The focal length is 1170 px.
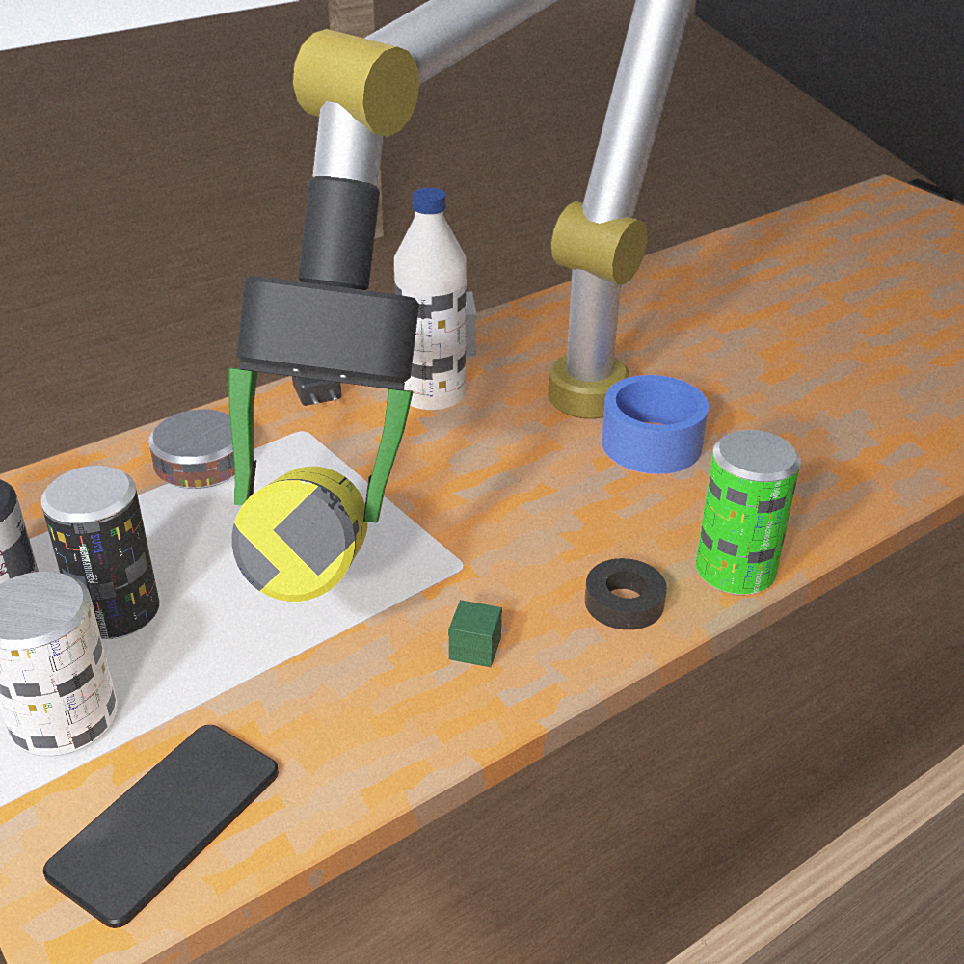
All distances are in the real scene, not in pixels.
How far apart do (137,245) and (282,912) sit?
2.285 meters

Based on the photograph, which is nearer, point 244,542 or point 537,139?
point 244,542

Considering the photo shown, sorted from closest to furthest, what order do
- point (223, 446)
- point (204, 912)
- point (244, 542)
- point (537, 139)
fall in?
1. point (204, 912)
2. point (244, 542)
3. point (223, 446)
4. point (537, 139)

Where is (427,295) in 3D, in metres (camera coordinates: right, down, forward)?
(-0.050, -0.173, 1.082)

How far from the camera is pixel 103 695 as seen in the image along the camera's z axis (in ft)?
2.635

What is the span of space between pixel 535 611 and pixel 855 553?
0.284m

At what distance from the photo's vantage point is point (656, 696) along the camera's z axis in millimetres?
2013

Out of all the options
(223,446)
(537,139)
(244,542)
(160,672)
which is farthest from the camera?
(537,139)

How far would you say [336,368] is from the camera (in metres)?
0.828

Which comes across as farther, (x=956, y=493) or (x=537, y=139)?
(x=537, y=139)

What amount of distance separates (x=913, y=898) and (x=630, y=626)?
0.307m

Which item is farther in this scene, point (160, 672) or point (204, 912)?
point (160, 672)

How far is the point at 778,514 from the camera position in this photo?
895 mm

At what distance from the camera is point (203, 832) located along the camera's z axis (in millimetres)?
746

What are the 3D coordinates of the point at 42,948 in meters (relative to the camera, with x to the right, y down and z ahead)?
(-0.259, 0.275, 0.690)

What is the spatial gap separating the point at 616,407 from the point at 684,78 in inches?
156.62

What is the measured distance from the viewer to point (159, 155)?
395.9 cm

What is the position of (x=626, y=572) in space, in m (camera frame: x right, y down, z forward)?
(0.116, 0.072, 0.938)

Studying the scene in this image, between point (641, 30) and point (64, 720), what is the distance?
2.357 feet

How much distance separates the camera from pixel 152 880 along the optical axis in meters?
0.718

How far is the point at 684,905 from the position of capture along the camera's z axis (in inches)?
66.48

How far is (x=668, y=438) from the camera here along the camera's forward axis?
1.052 metres

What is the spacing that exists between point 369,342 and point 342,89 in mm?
173
